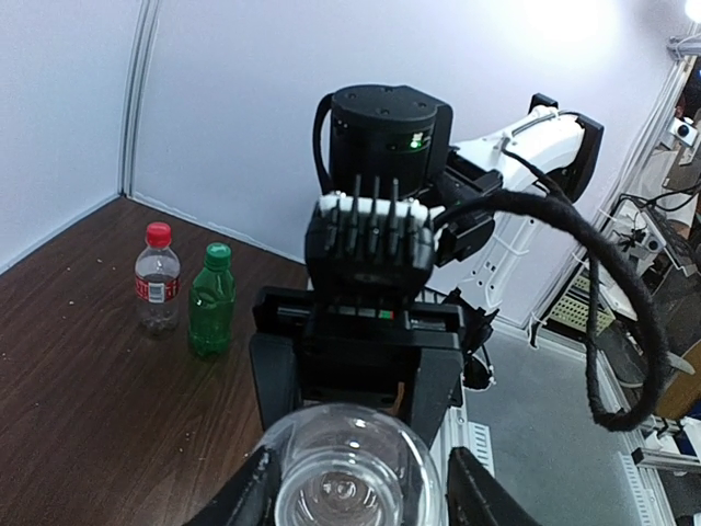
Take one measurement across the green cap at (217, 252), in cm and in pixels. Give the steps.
Real size ~ 3.2 cm
Edge pixels: (217, 243), (217, 271)
Apparent size = 271 - 243 = 28 px
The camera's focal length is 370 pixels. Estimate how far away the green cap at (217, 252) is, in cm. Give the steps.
Distance from the camera = focal length * real size / apparent size = 370 * 3.2 / 28 = 42.3 cm
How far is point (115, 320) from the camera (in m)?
0.45
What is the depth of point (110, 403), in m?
0.35
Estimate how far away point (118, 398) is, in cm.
36.2
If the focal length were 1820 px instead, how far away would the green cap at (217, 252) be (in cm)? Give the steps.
Distance from the camera = focal length * real size / apparent size = 1820 * 3.2 / 28 = 208.0 cm
